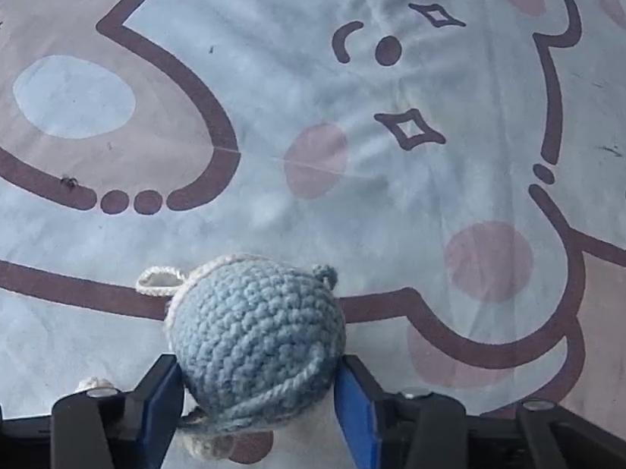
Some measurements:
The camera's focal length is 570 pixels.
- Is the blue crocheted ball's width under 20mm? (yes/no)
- no
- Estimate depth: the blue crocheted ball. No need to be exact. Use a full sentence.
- Relative to the camera, the blue crocheted ball sits at a depth of 141mm.
